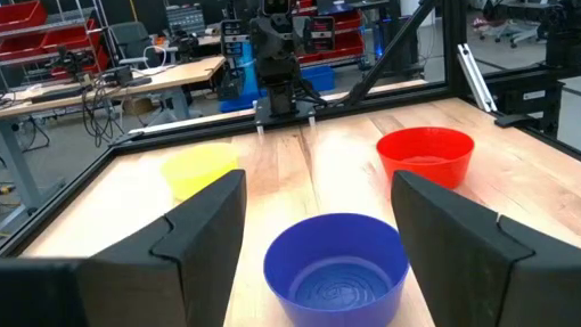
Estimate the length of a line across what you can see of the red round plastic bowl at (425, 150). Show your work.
Actual span ≈ 11.4 cm
Edges: (379, 151), (468, 160)
Span in the image = √((468 − 379)² + (160 − 151)²) = 89 px
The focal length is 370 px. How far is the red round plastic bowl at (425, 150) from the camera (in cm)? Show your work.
Distance from the camera = focal length × actual span / span in the image = 370 × 11.4 / 89 = 47.4 cm
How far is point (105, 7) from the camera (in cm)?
463.0
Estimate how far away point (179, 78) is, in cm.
213.9
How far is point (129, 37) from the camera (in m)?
3.494
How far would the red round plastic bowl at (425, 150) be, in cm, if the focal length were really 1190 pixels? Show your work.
Distance from the camera = focal length × actual span / span in the image = 1190 × 11.4 / 89 = 152.4 cm
